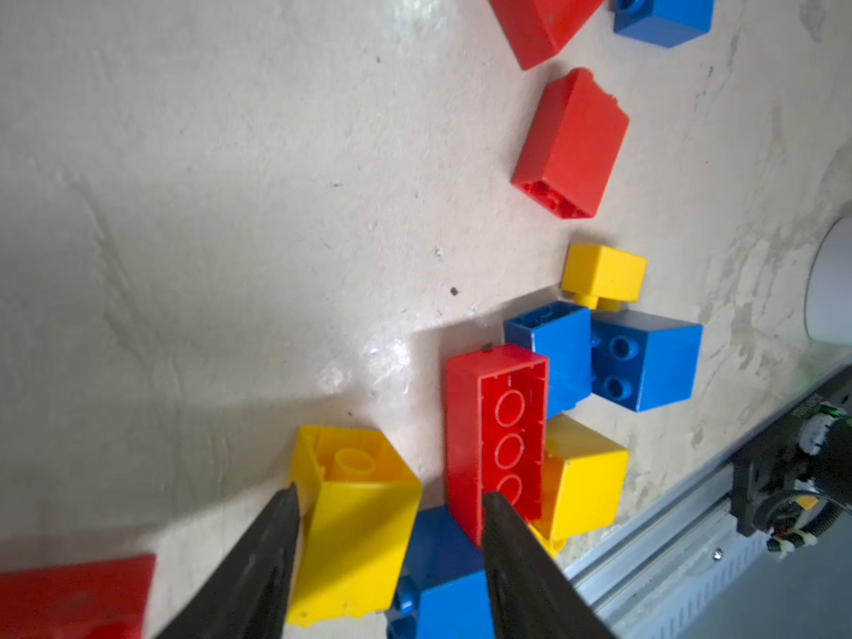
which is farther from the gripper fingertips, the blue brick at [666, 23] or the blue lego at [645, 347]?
The blue brick

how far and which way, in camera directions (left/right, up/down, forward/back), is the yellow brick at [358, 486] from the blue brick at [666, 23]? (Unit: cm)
11.7 centimeters to the left / 14.9 centimeters down / 4.7 centimeters back

